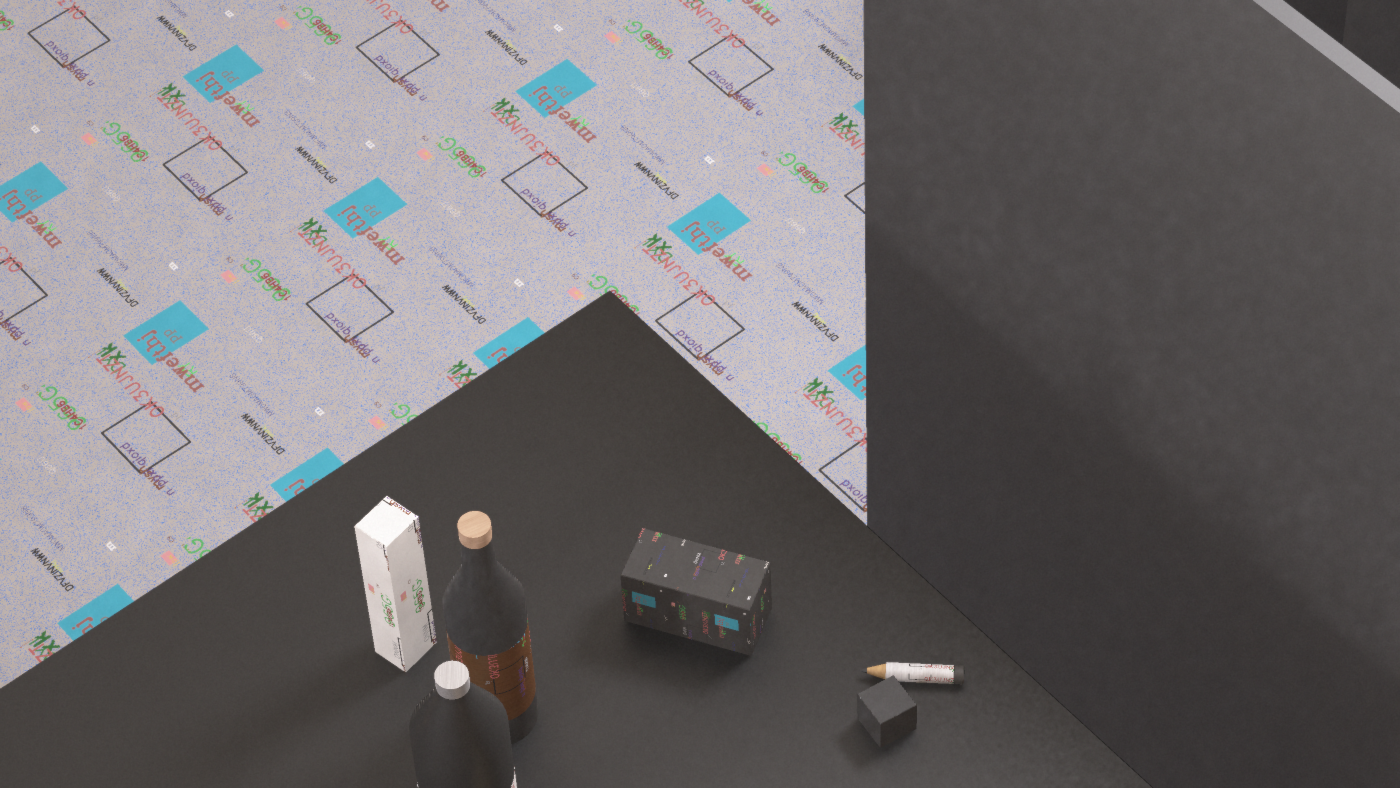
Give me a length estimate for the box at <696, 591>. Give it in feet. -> About 0.5 feet, I think.
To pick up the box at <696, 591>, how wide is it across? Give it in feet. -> It's about 0.3 feet across.
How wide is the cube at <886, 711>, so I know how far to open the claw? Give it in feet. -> roughly 0.2 feet
